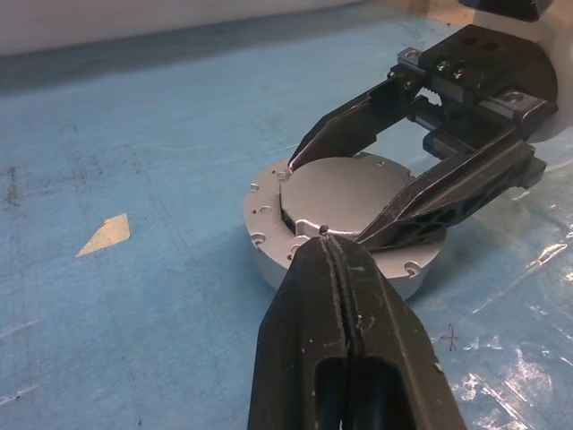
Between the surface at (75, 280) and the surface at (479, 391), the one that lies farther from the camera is the surface at (75, 280).
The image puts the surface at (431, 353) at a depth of six centimetres.
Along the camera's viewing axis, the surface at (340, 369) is six centimetres out.
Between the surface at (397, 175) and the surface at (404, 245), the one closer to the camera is the surface at (404, 245).
